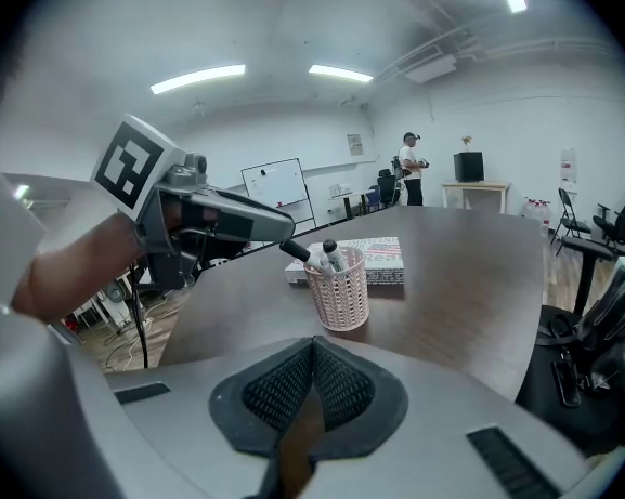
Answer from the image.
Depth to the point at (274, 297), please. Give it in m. around 0.346 m
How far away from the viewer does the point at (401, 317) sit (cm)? around 21.0 cm
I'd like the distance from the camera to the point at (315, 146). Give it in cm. around 348.5 cm
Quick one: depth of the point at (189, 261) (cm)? around 14.5 cm
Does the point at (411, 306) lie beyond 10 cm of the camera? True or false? true
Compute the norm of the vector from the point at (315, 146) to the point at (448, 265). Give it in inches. around 158.9 in
